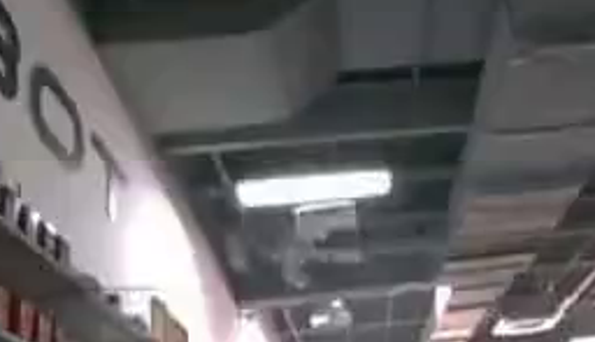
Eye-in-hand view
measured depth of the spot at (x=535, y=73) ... 0.801 meters
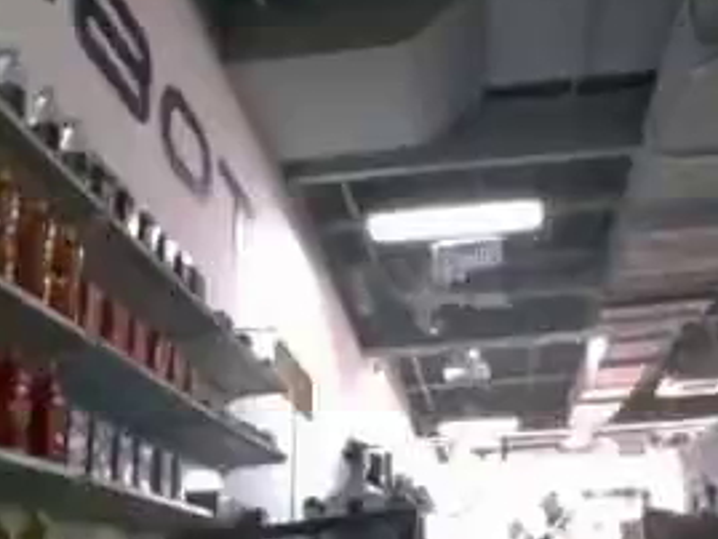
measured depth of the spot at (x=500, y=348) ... 1.376 meters
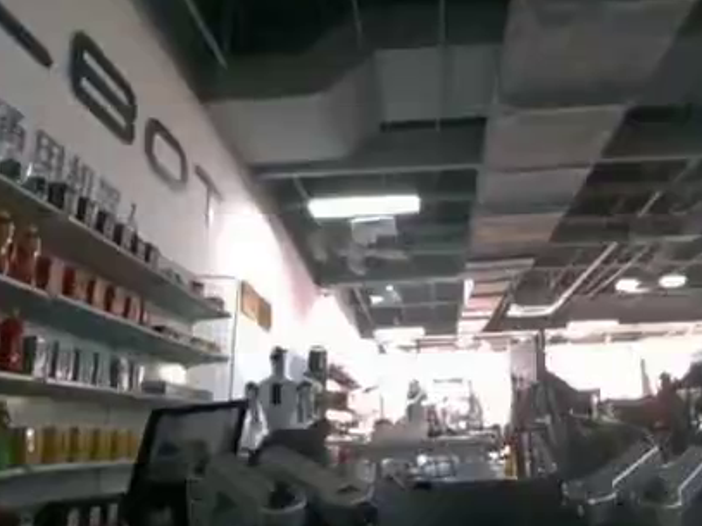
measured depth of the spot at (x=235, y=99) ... 0.840 meters
